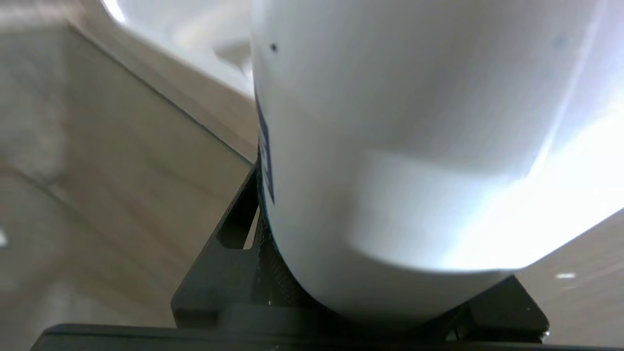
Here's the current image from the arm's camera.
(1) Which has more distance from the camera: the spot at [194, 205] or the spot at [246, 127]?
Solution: spot at [194, 205]
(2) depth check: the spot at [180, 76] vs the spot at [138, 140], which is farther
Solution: spot at [138, 140]
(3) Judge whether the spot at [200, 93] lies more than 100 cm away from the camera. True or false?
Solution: False
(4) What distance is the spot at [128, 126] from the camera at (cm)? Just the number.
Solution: 76.6
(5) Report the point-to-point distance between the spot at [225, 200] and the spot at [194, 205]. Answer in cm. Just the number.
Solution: 11.8
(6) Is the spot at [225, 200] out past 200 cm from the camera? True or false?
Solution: False
